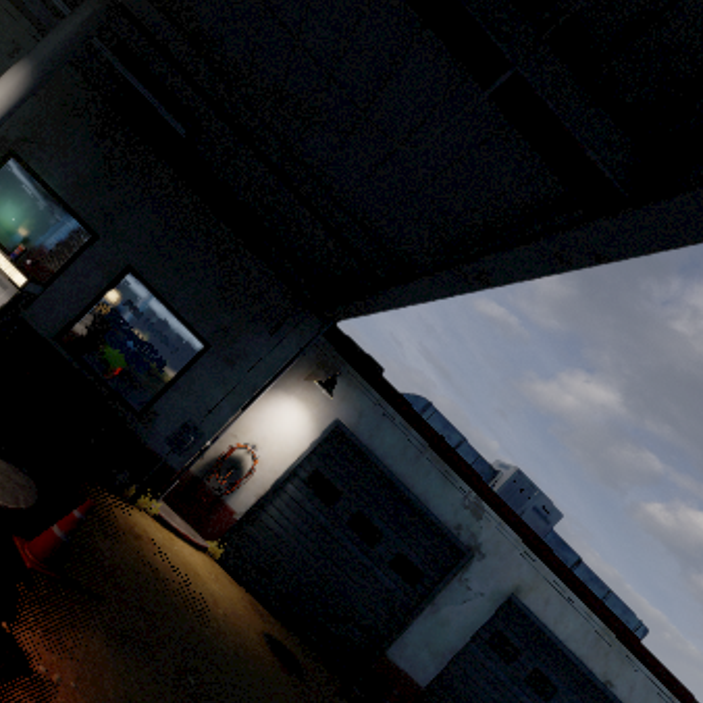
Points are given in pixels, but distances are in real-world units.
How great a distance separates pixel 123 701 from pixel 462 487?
804 cm

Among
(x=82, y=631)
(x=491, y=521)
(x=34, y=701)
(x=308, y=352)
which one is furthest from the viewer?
(x=491, y=521)

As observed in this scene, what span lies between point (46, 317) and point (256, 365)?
3.18 m

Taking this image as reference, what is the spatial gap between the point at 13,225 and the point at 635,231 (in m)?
9.02

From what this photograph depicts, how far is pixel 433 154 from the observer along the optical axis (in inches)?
177

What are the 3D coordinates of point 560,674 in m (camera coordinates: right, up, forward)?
(3.90, -6.15, 12.60)

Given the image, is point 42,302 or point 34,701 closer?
point 34,701

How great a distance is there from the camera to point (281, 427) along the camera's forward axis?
36.8ft

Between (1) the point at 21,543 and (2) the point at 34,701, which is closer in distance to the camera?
(2) the point at 34,701

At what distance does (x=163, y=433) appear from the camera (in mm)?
9896

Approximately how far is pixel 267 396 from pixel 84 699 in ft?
22.9

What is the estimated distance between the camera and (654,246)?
3018 millimetres

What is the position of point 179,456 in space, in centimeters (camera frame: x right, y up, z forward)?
(-263, -162, 984)

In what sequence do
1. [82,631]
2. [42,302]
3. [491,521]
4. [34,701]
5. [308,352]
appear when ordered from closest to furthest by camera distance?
[34,701] → [82,631] → [42,302] → [308,352] → [491,521]

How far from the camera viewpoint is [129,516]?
905 centimetres

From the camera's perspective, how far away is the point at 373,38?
397 cm

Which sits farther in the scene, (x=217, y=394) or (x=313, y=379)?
(x=313, y=379)

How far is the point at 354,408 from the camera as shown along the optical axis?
11523 millimetres

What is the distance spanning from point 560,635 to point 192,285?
9195 millimetres

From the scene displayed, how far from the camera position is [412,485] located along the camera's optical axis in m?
11.8

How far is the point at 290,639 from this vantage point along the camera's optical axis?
1078 cm

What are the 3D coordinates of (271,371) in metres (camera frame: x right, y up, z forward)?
(-1.28, -0.34, 10.29)

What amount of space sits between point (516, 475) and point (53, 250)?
30.6 ft
